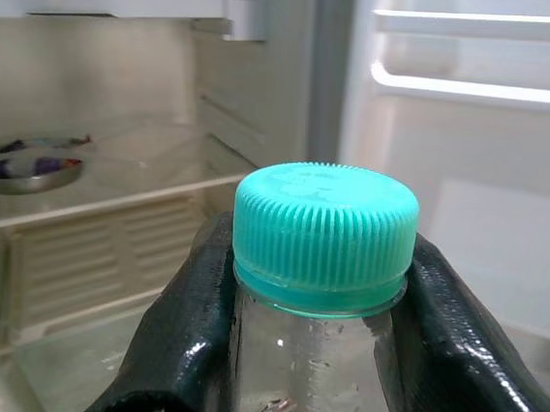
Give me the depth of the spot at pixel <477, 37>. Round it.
25 centimeters
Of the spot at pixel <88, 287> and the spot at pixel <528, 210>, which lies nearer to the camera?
the spot at pixel <528, 210>
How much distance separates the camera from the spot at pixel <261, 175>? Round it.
7 centimeters
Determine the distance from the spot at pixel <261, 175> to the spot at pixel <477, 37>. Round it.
25 centimeters
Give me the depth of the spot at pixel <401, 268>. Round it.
7 centimeters
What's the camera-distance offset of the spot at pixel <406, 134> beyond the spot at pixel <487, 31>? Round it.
11 centimeters
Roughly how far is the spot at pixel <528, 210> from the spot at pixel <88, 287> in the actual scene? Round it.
55 centimeters
